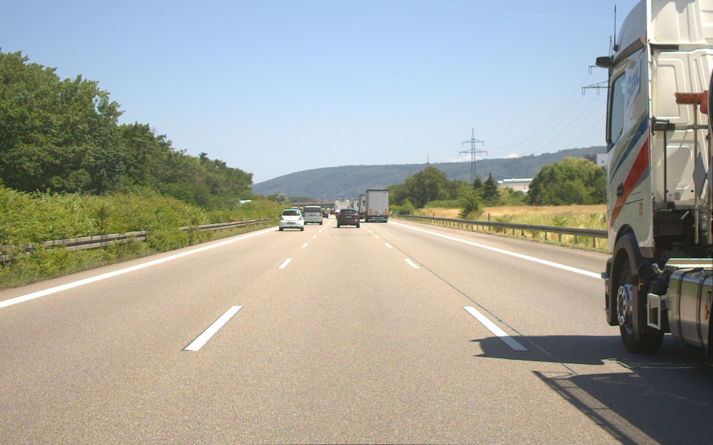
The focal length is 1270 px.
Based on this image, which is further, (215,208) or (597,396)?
(215,208)

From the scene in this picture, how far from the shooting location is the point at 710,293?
11235 mm

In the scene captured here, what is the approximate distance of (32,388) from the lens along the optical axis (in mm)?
10727

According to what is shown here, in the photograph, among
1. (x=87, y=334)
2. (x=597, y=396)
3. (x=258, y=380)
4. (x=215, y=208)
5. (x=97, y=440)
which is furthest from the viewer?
(x=215, y=208)

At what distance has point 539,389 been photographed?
10.7 m

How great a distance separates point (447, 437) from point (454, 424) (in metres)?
0.48

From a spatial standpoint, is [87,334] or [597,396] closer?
[597,396]

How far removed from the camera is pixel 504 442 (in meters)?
8.45

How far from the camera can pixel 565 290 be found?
23986mm

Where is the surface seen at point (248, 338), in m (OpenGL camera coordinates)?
(-1.23, -1.40, -14.90)

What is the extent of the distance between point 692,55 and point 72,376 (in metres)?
6.25

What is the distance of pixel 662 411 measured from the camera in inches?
387

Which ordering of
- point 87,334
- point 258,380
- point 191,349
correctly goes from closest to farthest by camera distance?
point 258,380
point 191,349
point 87,334

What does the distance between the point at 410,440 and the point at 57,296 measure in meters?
14.3

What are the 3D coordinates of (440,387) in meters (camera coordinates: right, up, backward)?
(0.75, -1.46, -11.01)

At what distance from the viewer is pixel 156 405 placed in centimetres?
989

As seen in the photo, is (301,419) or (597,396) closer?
(301,419)

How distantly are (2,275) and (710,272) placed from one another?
577 inches

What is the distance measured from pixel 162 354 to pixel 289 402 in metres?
3.55

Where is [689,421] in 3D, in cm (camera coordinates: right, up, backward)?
(243, -147, -924)

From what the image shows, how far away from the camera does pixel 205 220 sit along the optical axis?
190 feet

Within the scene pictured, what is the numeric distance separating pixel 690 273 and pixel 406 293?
37.8ft

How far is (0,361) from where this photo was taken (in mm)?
12430
